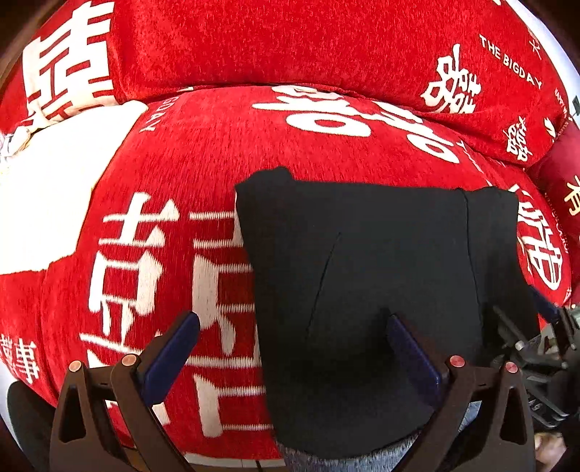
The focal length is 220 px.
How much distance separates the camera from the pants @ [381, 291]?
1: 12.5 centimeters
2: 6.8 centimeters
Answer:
1
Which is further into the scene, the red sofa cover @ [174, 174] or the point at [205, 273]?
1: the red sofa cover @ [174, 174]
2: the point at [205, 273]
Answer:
1
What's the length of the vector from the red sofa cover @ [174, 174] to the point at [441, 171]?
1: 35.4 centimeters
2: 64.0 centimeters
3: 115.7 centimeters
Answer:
1
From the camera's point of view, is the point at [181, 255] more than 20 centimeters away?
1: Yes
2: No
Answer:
2
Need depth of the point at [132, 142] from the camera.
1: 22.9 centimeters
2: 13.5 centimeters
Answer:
1
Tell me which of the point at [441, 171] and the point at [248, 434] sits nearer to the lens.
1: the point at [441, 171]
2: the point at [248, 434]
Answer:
2
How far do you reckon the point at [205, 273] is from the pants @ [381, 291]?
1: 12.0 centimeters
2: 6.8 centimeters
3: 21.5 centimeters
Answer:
1
